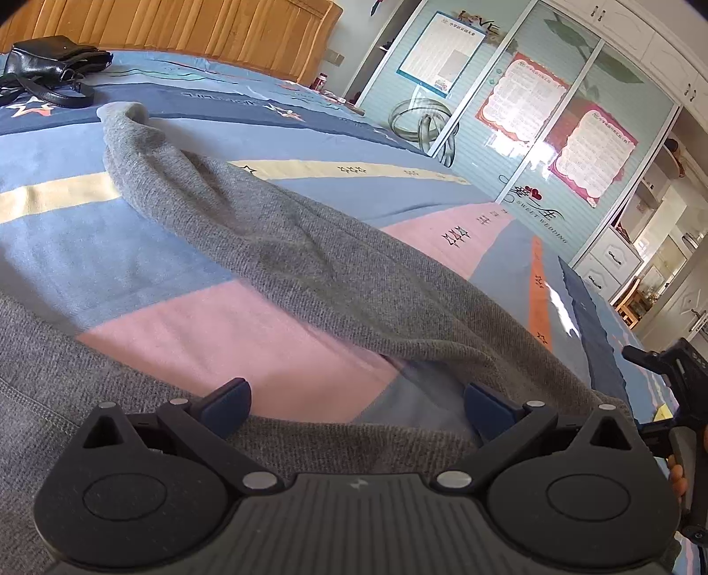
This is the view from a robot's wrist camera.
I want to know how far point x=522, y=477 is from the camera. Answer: 0.057 m
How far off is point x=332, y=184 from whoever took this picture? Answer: 0.453 m
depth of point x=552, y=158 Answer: 1.817 m
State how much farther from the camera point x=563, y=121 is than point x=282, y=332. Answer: 1.471 m
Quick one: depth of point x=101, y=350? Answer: 0.128 m
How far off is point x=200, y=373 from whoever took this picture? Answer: 0.152 m
